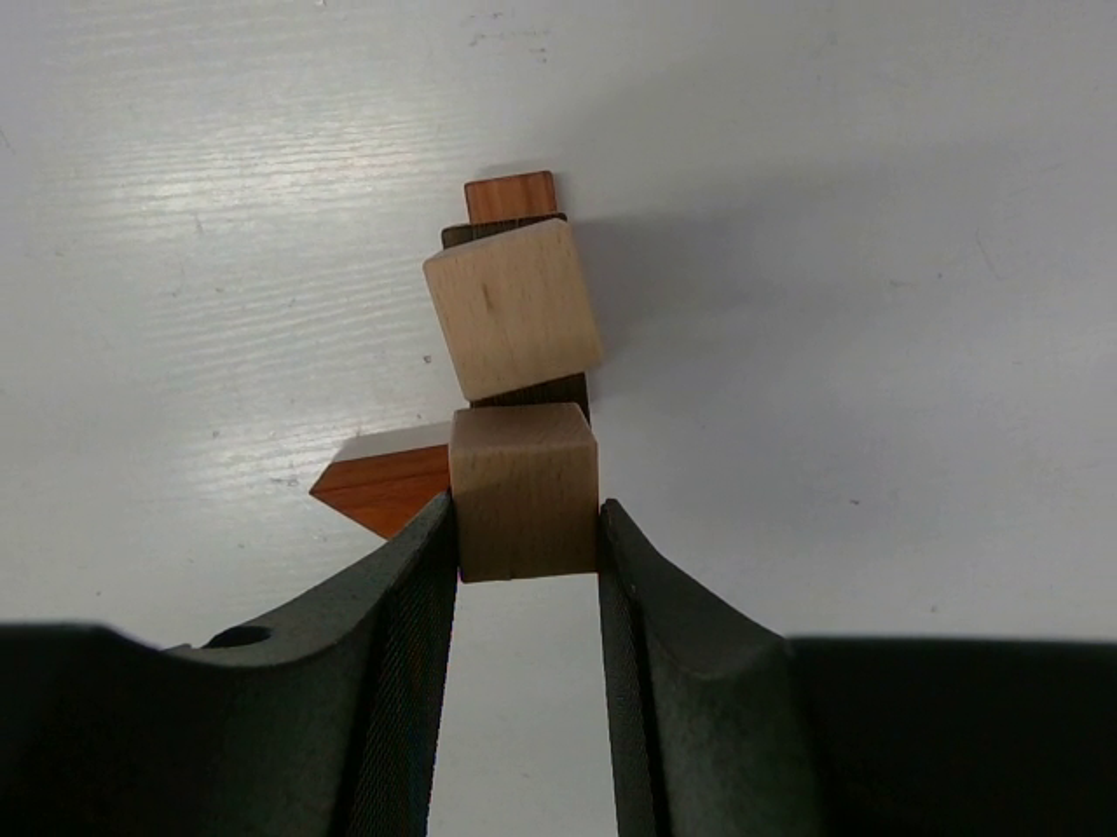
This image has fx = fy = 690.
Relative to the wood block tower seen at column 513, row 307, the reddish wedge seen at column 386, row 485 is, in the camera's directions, 2 inches left, 2 inches down and 4 inches forward.
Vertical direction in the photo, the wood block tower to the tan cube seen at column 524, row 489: down.
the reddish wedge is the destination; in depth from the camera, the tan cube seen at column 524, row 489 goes farther
